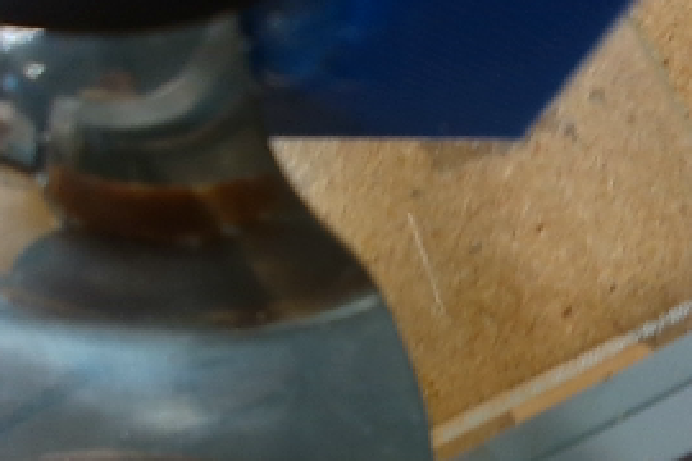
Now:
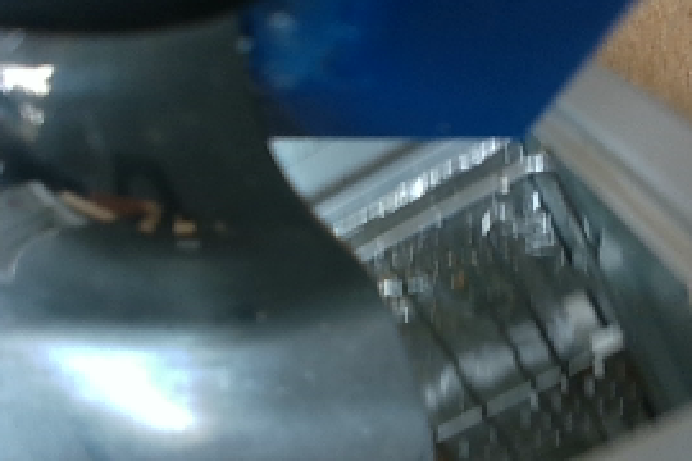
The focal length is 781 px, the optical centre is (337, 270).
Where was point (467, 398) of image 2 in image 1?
out of view
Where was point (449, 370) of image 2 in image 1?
out of view
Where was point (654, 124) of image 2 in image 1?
out of view
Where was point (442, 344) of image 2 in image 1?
out of view
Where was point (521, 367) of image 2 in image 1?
out of view
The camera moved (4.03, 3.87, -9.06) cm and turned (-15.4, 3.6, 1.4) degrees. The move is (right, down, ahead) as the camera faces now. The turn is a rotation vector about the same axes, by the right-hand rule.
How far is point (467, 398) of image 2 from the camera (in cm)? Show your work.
Match in image 1: out of view, so can't triangulate
Estimated depth ≈ 31.8 cm
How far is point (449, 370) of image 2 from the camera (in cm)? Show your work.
Match in image 1: out of view, so can't triangulate
Estimated depth ≈ 31.8 cm
